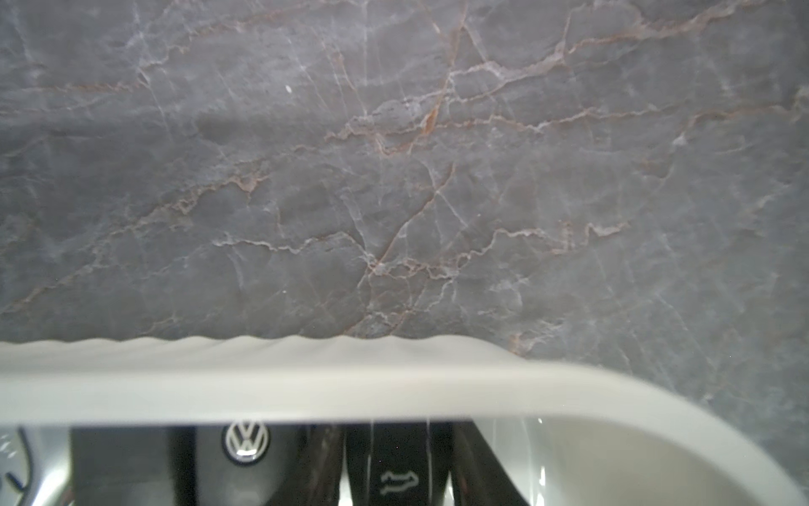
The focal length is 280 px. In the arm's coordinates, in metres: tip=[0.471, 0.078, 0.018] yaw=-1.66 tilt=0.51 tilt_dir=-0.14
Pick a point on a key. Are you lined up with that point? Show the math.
Key: at (396, 476)
Going straight down, the gripper lands at: (398, 413)
Gap right in the image: about -0.001 m
Gap up in the image: about -0.006 m
Image right, in the arm's axes = (cos(yaw), sin(yaw)) = (cos(-1.66), sin(-1.66)) = (-0.089, -0.996)
Image up, in the arm's axes = (-sin(yaw), cos(yaw)) = (0.996, -0.089)
Move = gap right * image right + gap up * image up = -0.001 * (-0.089, -0.996) + (-0.006) * (0.996, -0.089) = (-0.006, 0.002) m
New position = tip + move = (0.471, 0.078) + (-0.006, 0.002) = (0.465, 0.080) m
Distance to move = sqrt((-0.006)^2 + 0.002^2) = 0.006 m
Lined up (within 0.02 m)? 0.006 < 0.02, so yes
